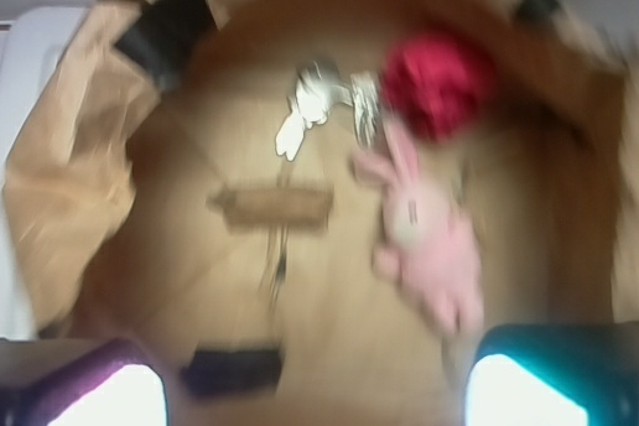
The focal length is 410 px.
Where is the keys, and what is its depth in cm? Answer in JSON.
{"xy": [316, 103], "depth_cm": 23.0}
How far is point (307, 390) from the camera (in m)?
0.221
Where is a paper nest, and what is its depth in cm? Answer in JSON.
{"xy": [62, 204], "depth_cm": 12.8}
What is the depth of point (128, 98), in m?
0.138
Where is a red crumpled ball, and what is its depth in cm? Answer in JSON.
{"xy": [440, 82], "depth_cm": 20.5}
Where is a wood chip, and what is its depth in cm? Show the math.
Position in the image: (276, 206)
Edge pixels: (212, 206), (332, 208)
Apparent size = sqrt((332 - 212)^2 + (208 - 206)^2) = 120 px
Actual size ≈ 6.7 cm
Depth = focal length * actual size / apparent size = 410 * 6.7 / 120 = 22.9 cm
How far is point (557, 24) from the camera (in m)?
0.159
